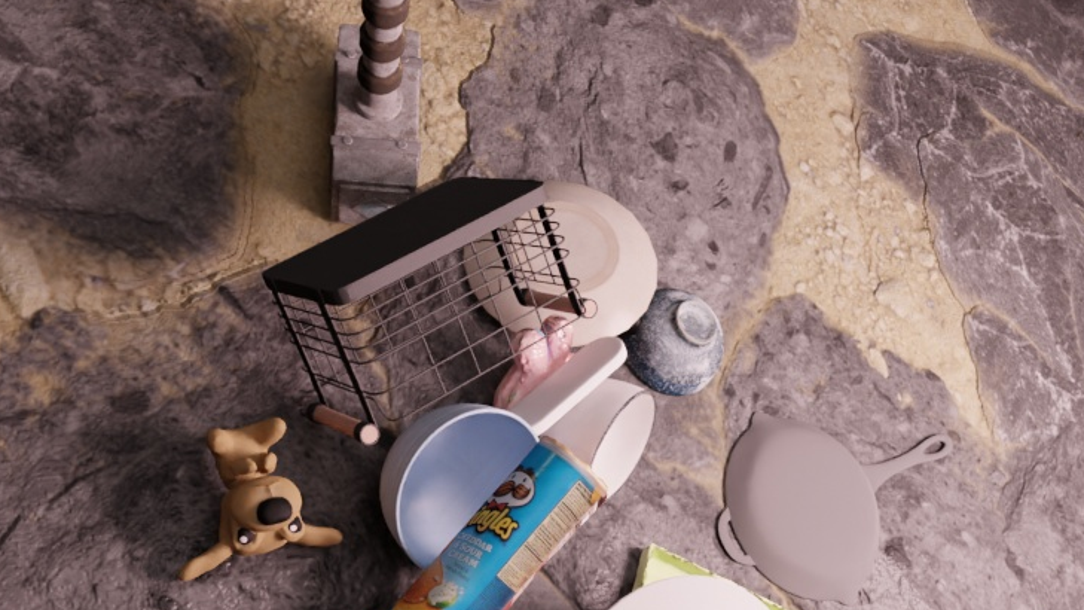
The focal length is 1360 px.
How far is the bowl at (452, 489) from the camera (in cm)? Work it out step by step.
Edge pixels: (517, 414), (399, 546)
Actual span: about 14.9 cm
Apparent span = sqrt((517 - 399)^2 + (546 - 414)^2) = 177 px
Distance from the camera = focal length * actual span / apparent span = 1360 * 14.9 / 177 = 114.5 cm
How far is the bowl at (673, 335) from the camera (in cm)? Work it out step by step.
Edge pixels: (673, 288), (673, 396)
Actual span: about 10.8 cm
Apparent span = 396 - 288 = 108 px
Distance from the camera = focal length * actual span / apparent span = 1360 * 10.8 / 108 = 136.0 cm
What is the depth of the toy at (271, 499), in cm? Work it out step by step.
Edge pixels: (179, 574), (342, 535)
Actual span: about 13.1 cm
Apparent span = sqrt((342 - 179)^2 + (574 - 535)^2) = 168 px
Distance from the camera = focal length * actual span / apparent span = 1360 * 13.1 / 168 = 106.0 cm
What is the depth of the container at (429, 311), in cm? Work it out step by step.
Edge pixels: (304, 368), (569, 249)
Actual span: about 24.2 cm
Apparent span = sqrt((569 - 304)^2 + (368 - 249)^2) = 290 px
Distance from the camera = focal length * actual span / apparent span = 1360 * 24.2 / 290 = 113.5 cm
